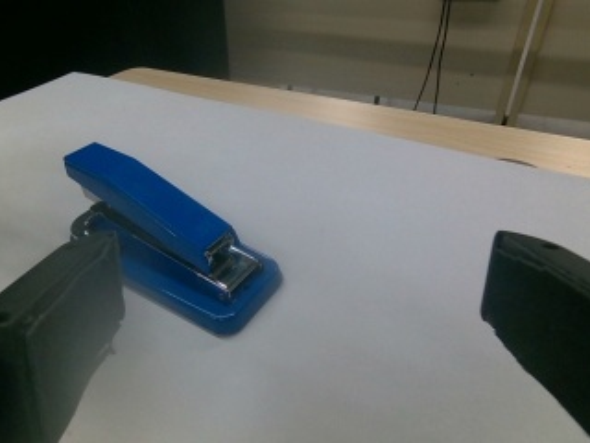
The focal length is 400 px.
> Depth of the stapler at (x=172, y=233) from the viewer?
about 0.189 m
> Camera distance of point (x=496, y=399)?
about 0.161 m
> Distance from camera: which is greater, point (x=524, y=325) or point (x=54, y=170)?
point (x=54, y=170)
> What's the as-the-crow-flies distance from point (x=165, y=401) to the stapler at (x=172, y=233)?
about 0.074 m
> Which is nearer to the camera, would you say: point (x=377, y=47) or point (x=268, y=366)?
point (x=268, y=366)
